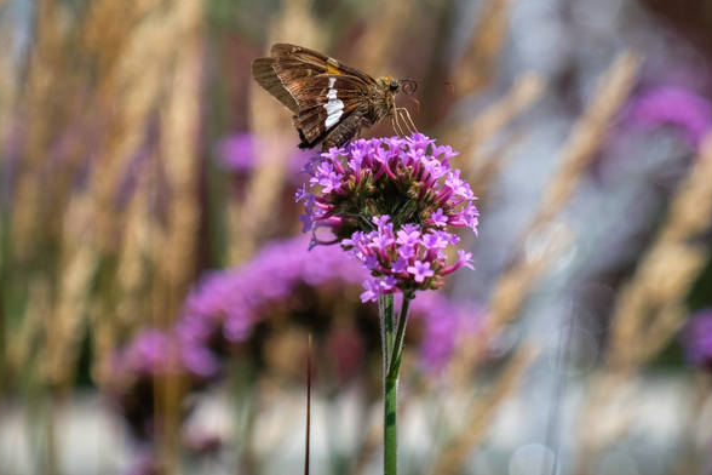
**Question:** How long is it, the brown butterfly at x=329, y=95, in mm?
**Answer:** around 34mm

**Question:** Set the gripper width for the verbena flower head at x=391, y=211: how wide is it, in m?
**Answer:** Something like 0.032m.

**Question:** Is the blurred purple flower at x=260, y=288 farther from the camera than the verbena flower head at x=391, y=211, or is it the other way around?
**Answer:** The blurred purple flower, it's more distant.

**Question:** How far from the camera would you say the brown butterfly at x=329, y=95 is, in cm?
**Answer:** Estimated at 32.8cm.

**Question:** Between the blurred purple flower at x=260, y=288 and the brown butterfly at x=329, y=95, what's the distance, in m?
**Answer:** Straight line: 0.096m.

